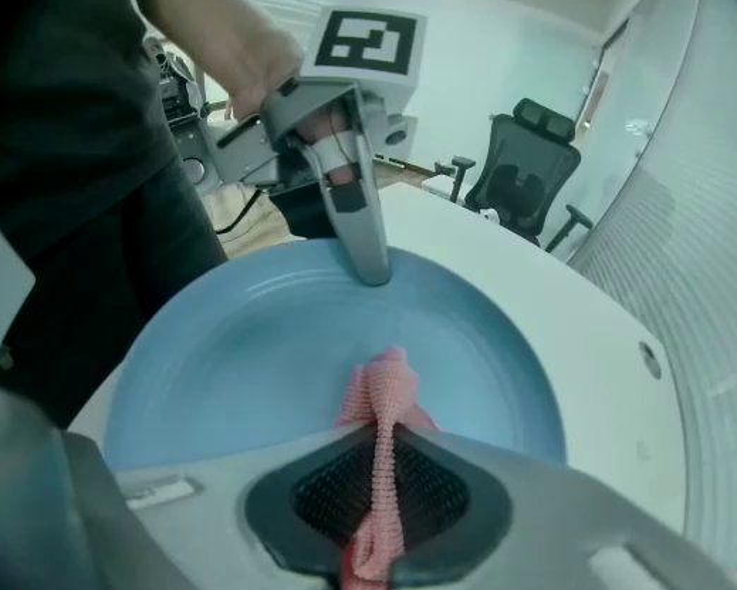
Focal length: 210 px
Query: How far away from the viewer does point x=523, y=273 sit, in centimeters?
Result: 22.8 cm
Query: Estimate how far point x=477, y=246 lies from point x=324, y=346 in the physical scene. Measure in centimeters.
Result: 22.6 cm
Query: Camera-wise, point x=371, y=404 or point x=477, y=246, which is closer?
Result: point x=371, y=404
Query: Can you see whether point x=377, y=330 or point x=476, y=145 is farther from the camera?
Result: point x=476, y=145
